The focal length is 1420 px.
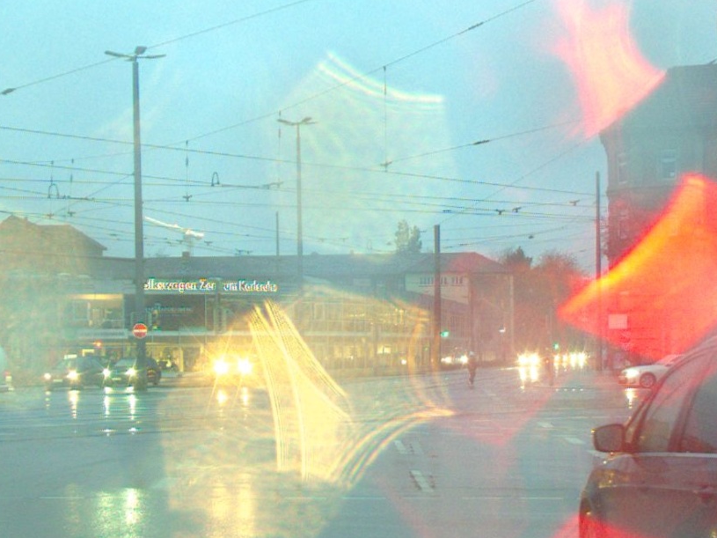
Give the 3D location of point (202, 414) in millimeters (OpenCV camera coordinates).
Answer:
(-6657, 5886, 60093)

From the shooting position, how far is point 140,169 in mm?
60231

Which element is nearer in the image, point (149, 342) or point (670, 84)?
point (670, 84)

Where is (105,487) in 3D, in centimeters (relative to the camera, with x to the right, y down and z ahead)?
(-1073, 879, 5925)

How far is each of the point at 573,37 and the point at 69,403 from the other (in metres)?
48.2

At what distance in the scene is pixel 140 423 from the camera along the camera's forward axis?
59.7 metres

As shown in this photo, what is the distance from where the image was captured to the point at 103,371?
59.6 metres

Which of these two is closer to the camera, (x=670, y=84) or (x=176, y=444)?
(x=670, y=84)

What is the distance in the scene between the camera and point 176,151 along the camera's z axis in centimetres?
6016

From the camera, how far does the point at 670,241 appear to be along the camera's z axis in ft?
45.2

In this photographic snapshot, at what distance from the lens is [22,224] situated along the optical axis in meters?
59.3

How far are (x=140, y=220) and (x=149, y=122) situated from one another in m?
3.92

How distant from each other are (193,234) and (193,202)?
4.33ft

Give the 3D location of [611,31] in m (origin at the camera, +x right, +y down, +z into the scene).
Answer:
(2.39, -2.14, 13.80)

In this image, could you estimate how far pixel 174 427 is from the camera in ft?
197

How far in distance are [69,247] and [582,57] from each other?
157 feet

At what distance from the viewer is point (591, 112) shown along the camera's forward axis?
45.4 ft

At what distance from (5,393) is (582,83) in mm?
38080

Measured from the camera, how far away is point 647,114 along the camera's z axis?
13.9 metres

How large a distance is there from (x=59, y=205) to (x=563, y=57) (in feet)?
157
